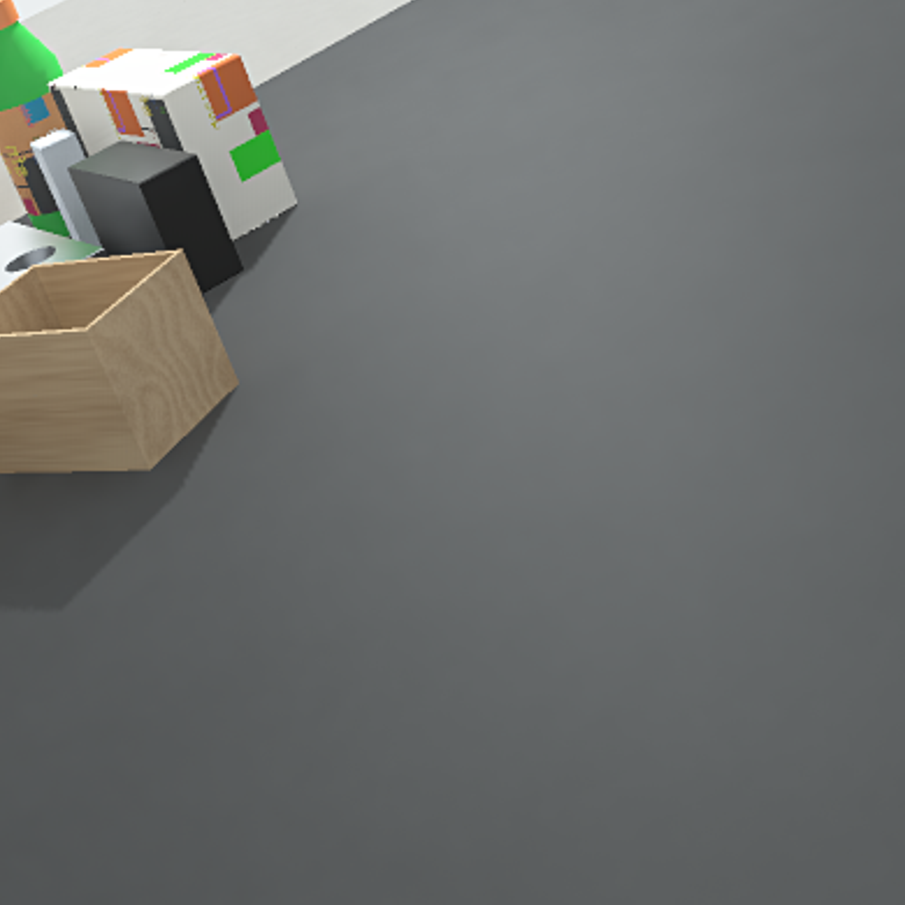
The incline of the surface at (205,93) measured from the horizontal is 90°.
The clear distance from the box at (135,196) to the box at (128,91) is 1.1 cm.
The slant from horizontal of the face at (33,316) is 90°.
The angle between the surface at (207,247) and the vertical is 0°.
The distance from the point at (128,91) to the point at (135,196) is 8.6 cm.
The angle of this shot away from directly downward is 63°.
